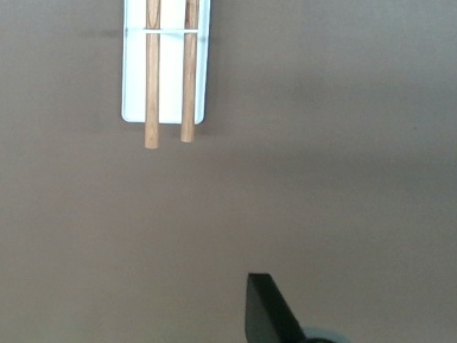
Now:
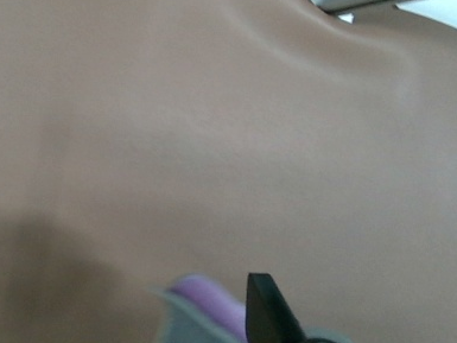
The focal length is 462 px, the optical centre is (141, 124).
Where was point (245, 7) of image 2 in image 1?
out of view
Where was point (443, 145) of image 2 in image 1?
out of view
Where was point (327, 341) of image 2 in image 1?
on the gripper
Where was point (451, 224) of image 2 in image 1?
out of view
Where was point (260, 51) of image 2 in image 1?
out of view
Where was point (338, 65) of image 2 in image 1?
out of view
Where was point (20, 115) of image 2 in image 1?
out of view
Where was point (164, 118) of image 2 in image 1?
out of view
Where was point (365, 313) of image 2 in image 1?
out of view
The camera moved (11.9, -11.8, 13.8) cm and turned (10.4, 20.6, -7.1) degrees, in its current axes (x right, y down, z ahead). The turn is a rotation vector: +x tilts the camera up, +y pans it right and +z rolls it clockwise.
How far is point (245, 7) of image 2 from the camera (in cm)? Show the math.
Same point in image 1: out of view, so can't triangulate
Depth by eye ≈ 54.5 cm
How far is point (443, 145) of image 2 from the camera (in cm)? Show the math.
Same point in image 1: out of view, so can't triangulate
Depth by eye ≈ 64.4 cm
